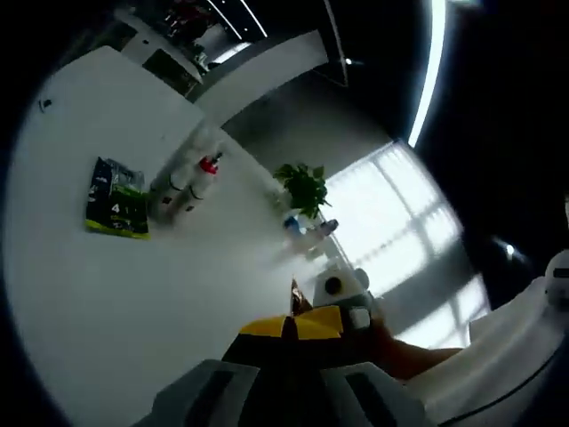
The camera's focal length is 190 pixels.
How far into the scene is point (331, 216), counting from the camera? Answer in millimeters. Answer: 2418 millimeters
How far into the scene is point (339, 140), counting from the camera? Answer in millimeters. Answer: 2477 millimeters
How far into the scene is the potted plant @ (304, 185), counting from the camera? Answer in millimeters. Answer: 1100 millimeters
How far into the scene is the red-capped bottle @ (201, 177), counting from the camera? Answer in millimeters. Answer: 282 millimeters
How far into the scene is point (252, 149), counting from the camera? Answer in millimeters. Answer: 2839 millimeters
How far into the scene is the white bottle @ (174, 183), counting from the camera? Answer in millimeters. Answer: 242 millimeters
